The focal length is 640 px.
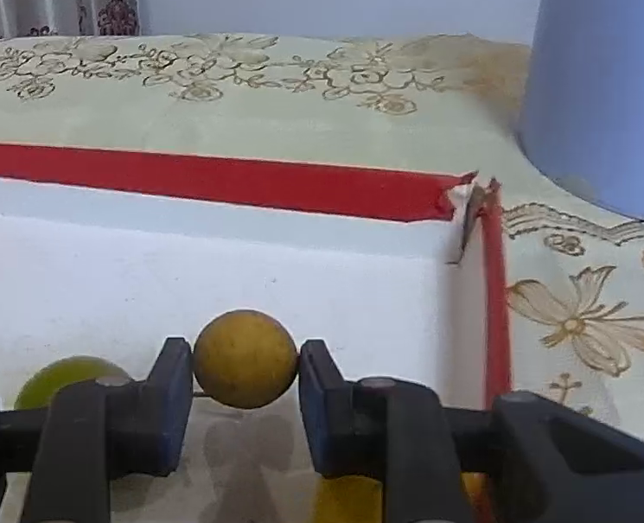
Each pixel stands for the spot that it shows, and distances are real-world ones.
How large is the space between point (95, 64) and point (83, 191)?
0.740ft

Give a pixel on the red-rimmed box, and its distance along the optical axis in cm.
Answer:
(127,166), 25.0 cm

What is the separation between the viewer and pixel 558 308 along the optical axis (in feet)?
0.768

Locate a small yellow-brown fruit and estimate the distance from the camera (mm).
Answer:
(245, 358), 134 mm

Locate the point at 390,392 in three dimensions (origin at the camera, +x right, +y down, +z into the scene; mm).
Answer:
(11, 20, 97)

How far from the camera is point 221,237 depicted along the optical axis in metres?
0.254

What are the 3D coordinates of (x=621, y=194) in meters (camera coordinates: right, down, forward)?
(0.147, -0.030, 0.289)

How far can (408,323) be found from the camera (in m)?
0.219

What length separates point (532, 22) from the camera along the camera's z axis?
0.873 meters

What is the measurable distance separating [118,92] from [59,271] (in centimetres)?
19.9

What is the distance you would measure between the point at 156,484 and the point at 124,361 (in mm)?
51

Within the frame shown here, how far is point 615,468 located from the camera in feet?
0.246

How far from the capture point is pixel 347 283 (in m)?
0.235

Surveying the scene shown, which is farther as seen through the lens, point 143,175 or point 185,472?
point 143,175

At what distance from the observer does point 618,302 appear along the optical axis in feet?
0.779

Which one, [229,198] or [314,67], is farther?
[314,67]

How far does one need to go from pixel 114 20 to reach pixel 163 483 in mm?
1248

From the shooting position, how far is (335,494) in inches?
4.90

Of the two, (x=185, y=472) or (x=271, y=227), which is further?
(x=271, y=227)
